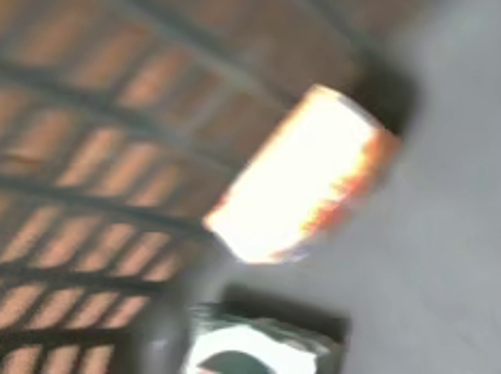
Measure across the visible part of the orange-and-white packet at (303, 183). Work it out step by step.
Physical size ≈ 7.6 cm
Edges: (240, 261), (362, 110)
Size in the image = √((362 - 240)² + (261 - 110)²) = 194 px
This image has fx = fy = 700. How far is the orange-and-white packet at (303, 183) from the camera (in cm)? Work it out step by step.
Distance from the camera = focal length × physical size / size in the image = 700 × 7.6 / 194 = 27.4 cm
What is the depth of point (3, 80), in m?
0.191
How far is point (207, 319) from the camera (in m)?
0.309
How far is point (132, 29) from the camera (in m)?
0.206
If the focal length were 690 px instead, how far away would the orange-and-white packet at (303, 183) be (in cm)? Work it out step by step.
Distance from the camera = focal length × physical size / size in the image = 690 × 7.6 / 194 = 27.0 cm
